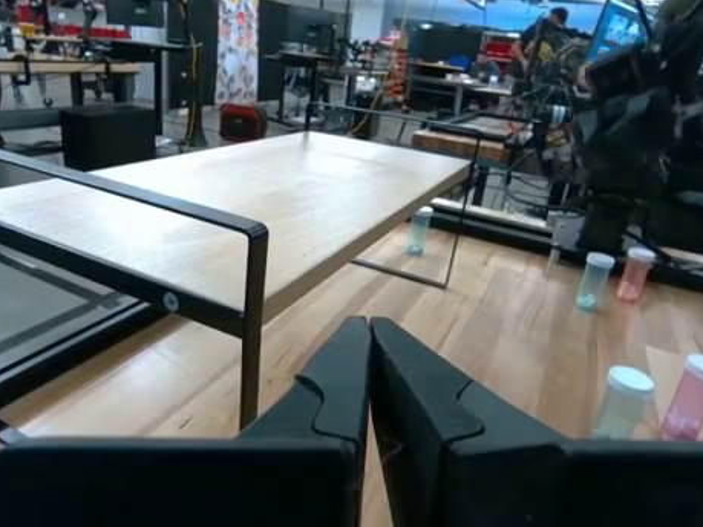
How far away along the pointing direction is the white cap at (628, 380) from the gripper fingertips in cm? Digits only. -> 17.2
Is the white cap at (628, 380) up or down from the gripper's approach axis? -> down
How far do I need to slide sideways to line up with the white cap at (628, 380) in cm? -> 17.9 to the right
